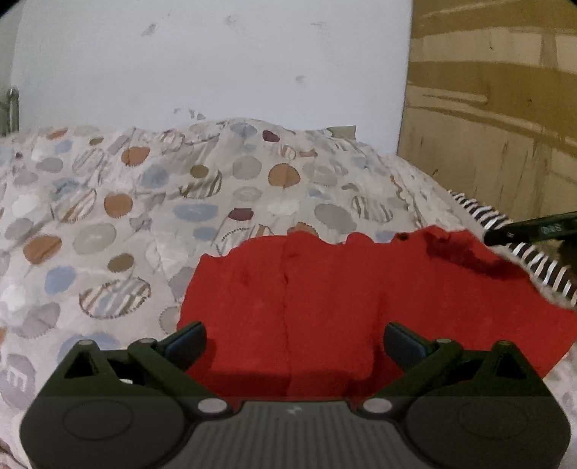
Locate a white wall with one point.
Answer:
(216,68)

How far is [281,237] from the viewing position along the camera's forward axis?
12.65 inches

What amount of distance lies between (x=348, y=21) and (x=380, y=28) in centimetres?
18.2

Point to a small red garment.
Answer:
[330, 292]

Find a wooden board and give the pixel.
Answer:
(501, 106)

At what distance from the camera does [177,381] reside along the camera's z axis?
6.8 centimetres

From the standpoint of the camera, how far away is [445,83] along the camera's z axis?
3.281 ft

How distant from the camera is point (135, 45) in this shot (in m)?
0.993

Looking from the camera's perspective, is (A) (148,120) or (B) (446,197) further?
(A) (148,120)

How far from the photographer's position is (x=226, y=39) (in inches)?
42.66

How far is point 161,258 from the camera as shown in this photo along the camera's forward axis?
12.19 inches

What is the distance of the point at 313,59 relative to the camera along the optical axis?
1198 millimetres

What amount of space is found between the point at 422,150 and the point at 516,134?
1.883ft

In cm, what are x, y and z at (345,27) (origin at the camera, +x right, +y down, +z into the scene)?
(27.7, -106.6, 113.1)

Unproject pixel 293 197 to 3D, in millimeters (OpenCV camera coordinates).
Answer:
(7, -59, 451)

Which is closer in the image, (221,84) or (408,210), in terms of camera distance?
(408,210)

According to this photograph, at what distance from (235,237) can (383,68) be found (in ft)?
4.557

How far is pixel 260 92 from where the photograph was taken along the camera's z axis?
1.236 metres

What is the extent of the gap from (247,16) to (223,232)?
4.123 feet

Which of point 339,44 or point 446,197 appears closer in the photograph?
point 446,197

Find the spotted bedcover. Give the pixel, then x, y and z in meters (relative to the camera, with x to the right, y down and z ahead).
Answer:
[147,205], at (-0.221, -0.048, 0.404)
